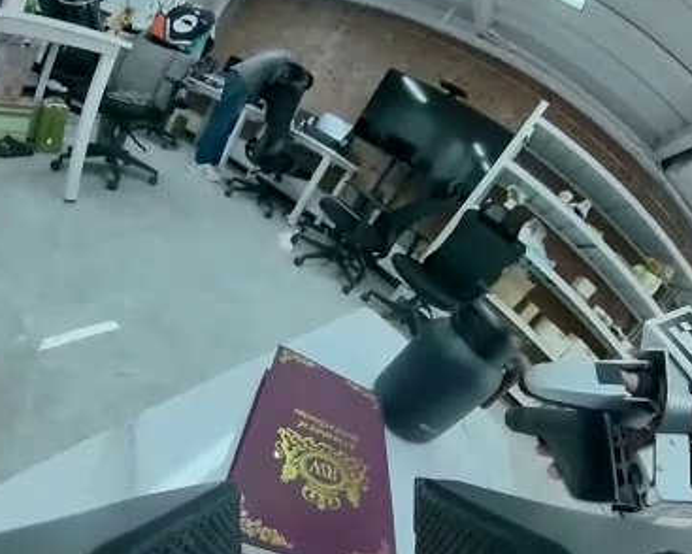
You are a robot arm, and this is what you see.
| book position in the image | (x=315, y=470) |
| spatial distance pixel (x=223, y=372) to pixel (x=477, y=466) | 80.2 centimetres |
| lens-to-pixel (x=374, y=87) distance | 305.5 centimetres |
